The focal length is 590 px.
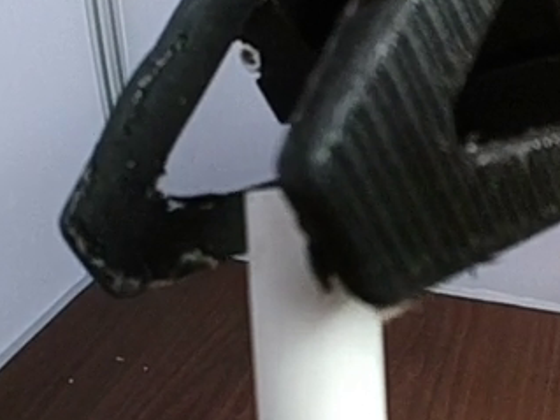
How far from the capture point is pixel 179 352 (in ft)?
2.02

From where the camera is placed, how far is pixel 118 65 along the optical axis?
0.77m

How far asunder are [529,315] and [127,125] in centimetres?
62.9

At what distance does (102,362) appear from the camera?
0.61 meters

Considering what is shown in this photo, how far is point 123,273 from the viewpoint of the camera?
0.275 ft

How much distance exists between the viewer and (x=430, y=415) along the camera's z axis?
505mm

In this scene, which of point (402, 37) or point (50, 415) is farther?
point (50, 415)

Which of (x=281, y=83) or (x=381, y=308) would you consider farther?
(x=281, y=83)

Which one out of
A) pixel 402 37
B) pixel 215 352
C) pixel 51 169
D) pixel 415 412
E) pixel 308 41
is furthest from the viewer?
pixel 51 169

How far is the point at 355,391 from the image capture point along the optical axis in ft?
0.20

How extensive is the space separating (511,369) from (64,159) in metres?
0.59

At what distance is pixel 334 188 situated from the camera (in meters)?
0.04

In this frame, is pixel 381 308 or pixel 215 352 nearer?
pixel 381 308

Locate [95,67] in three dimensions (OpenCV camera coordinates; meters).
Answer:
(-0.250, -0.195, 0.765)

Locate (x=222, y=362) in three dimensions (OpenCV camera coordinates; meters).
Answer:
(-0.061, 0.157, 0.595)

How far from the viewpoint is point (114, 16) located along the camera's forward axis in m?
0.75

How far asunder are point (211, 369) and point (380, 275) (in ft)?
1.87

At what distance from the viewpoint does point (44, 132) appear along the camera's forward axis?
0.69 metres

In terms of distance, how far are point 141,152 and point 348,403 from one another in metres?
0.05

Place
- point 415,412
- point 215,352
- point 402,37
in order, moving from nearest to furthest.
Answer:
1. point 402,37
2. point 415,412
3. point 215,352

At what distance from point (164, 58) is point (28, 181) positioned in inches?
25.59

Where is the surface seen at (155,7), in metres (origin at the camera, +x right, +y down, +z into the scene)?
(-0.162, -0.261, 0.726)
